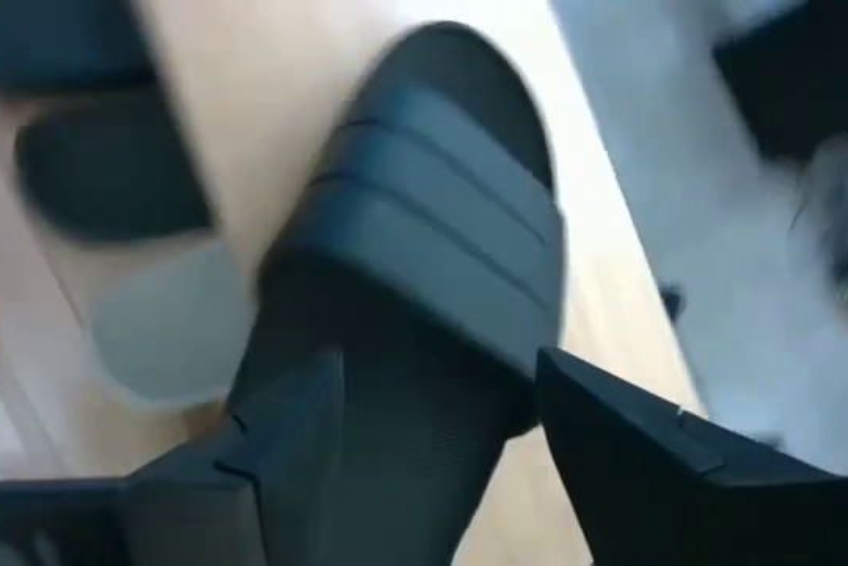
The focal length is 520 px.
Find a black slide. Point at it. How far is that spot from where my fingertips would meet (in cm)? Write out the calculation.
Where the fingertips would meet: at (453, 370), depth ≈ 10.9 cm
Black slide: at (112, 187), depth ≈ 26.6 cm
Forward = object depth − fingertip depth = 26.6 − 10.9 = 15.7 cm
Right of the fingertips ≈ -16.2 cm
Down from the fingertips ≈ -6.8 cm
Distance = √(forward² + right² + down²) = √(15.7² + (-16.2)² + (-6.8)²) = 23.6 cm
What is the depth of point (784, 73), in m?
2.117
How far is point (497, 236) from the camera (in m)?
0.154
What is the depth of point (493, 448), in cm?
15.6
